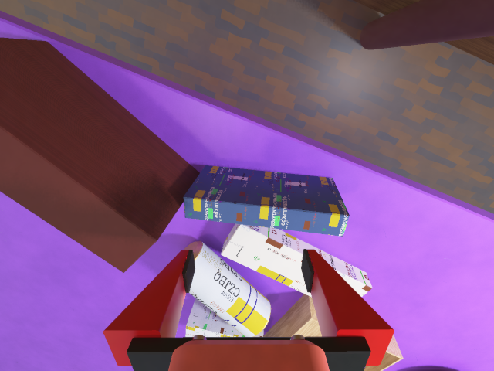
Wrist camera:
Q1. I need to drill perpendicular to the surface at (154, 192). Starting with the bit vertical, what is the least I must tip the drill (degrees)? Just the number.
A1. 90

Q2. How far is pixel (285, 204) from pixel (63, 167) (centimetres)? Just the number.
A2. 15.4

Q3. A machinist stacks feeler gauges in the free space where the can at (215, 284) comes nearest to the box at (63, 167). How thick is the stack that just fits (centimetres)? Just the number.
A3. 5.3

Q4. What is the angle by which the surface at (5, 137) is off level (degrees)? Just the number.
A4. 1

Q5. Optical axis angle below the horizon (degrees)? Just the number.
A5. 61

